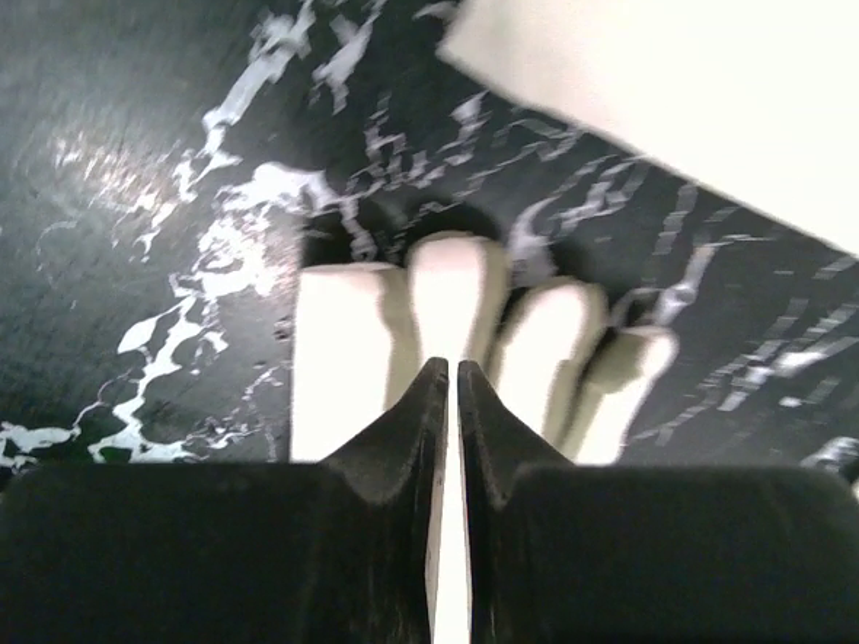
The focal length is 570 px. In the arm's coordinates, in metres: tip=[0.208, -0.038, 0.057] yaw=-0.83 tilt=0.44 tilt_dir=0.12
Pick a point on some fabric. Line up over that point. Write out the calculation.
Fabric: pixel (765, 72)
Where the gripper would land: (425, 308)
Offset right in the image ≈ 0.101 m
Offset up in the image ≈ 0.066 m
Image right, in the arm's axes = (cos(yaw), sin(yaw)) = (cos(-0.83), sin(-0.83)) = (0.675, -0.738)
Image up, in the arm's axes = (-sin(yaw), cos(yaw)) = (0.738, 0.675)
Move = offset right · image right + offset up · image up = 0.101 · (0.675, -0.738) + 0.066 · (0.738, 0.675) = (0.117, -0.030) m
New position = tip + move = (0.208, -0.038) + (0.117, -0.030) = (0.325, -0.068) m
Distance to move = √(0.117² + (-0.030)²) = 0.121 m
Already lined up (within 0.02 m)? 0.121 ≥ 0.02, so no
